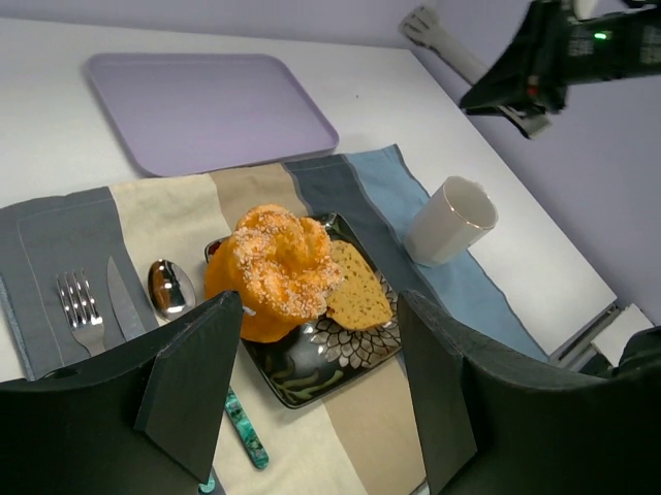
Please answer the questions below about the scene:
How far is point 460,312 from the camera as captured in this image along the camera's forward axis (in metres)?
0.538

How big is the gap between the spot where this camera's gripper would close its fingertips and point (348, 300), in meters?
0.293

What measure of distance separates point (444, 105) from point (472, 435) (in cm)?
89.2

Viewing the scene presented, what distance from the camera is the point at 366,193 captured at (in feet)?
1.947

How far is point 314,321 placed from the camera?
1.435 feet

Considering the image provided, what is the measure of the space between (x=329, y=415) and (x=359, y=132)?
463 millimetres

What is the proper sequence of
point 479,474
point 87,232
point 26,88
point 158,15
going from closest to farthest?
point 479,474 < point 87,232 < point 26,88 < point 158,15

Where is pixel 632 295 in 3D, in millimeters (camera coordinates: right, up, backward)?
(547, -77, -731)

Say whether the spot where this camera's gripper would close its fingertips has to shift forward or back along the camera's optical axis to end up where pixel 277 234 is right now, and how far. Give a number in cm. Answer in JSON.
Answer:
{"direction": "forward", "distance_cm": 21.6}

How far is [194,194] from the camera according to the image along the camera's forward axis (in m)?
0.456

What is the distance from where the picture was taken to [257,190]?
0.505 meters

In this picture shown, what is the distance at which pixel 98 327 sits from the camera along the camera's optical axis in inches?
13.69

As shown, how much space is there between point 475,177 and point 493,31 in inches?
12.48

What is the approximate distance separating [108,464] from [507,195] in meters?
0.801

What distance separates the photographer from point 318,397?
374mm

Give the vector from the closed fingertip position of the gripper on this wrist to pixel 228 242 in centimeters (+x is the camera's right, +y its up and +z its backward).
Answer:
(-8.3, 2.5, -19.3)

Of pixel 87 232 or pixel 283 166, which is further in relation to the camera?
pixel 283 166

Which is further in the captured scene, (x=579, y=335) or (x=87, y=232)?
(x=579, y=335)

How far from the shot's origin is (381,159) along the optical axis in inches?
25.80

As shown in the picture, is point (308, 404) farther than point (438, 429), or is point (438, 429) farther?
point (308, 404)

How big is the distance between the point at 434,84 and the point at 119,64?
2.103 feet

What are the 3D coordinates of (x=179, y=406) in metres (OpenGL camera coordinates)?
(-0.034, -0.034, -0.090)

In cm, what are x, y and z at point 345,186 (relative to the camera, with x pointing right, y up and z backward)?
(1.7, 9.6, -58.0)

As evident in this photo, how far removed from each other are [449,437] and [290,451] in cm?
31.4

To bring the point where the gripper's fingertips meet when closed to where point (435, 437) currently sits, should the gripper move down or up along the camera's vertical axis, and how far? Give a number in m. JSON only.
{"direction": "down", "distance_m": 0.027}

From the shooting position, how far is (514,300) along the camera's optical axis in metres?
0.600

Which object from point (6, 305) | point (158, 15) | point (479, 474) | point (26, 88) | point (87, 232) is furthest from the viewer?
point (158, 15)
